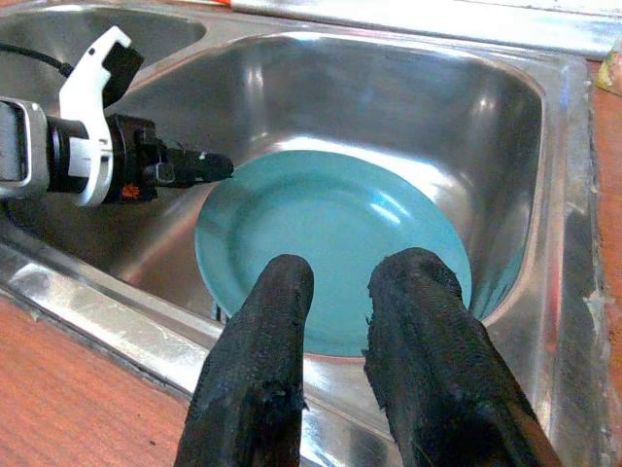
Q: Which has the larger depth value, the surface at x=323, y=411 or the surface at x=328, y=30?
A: the surface at x=328, y=30
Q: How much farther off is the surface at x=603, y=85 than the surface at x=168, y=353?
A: 18.6 centimeters
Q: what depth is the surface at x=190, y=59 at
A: 42.0 centimeters
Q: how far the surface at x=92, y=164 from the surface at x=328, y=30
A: 33.1 centimeters
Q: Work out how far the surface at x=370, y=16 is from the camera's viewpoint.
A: 47.4 centimeters
